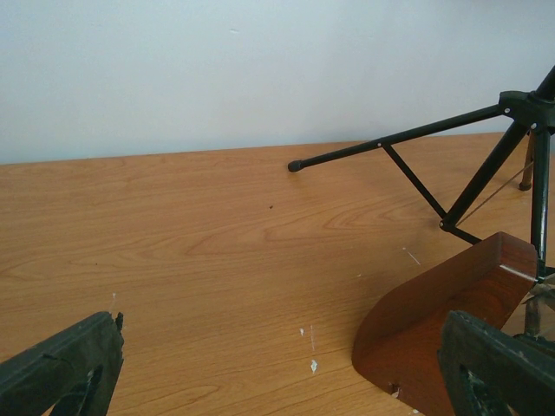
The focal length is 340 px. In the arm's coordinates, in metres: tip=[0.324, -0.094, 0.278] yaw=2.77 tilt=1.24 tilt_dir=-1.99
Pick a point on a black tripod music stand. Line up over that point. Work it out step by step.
Black tripod music stand: pixel (531, 108)
Going straight down, the gripper lands: below the image
Error right in the image ≈ 0.270 m
Error up in the image ≈ 0.279 m
Image right, in the arm's axes = (cos(yaw), sin(yaw)) = (cos(2.77), sin(2.77)) = (-0.932, 0.363)
Image up, in the arm's axes = (-sin(yaw), cos(yaw)) = (-0.363, -0.932)
Move = error right · image right + error up · image up = 0.270 · (-0.932, 0.363) + 0.279 · (-0.363, -0.932) = (-0.353, -0.162) m
Goal = tip + move = (0.324, -0.094) + (-0.353, -0.162) = (-0.029, -0.256) m
Distance to move = √((-0.353)² + (-0.162)²) = 0.388 m
Already lined up (within 0.02 m)? 0.388 ≥ 0.02, so no
